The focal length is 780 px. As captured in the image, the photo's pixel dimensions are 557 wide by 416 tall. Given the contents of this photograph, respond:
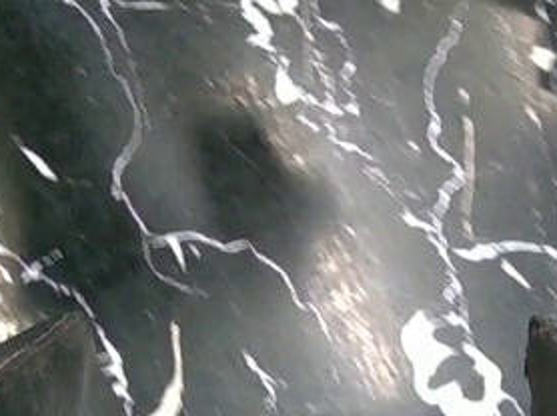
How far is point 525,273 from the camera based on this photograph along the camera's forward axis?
0.770ft

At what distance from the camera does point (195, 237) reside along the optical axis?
8.41 inches

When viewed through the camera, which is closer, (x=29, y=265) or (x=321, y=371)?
(x=29, y=265)

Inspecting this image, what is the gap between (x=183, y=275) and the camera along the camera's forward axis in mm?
215

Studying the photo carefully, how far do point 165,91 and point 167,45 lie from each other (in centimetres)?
1.2

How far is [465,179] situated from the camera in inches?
8.89

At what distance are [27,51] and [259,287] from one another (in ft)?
0.284

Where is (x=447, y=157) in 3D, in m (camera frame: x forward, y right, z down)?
(0.224, 0.049, -0.015)

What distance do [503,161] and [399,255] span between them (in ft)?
0.136

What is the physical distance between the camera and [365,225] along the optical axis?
0.222 metres

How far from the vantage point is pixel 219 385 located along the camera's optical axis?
0.728 feet

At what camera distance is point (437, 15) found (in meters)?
0.216

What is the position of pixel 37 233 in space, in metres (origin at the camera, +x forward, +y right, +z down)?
(0.205, -0.062, 0.007)

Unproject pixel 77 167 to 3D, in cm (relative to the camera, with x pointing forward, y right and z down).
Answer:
(20.5, -5.2, -1.0)

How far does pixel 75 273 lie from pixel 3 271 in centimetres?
1.8

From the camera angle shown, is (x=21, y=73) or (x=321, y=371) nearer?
(x=21, y=73)

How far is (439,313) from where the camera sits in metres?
0.232

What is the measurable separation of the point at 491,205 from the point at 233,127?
0.262 ft

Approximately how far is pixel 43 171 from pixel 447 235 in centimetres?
11.4

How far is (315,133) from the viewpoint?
215 mm

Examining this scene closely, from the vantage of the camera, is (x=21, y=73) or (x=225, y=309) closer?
(x=21, y=73)
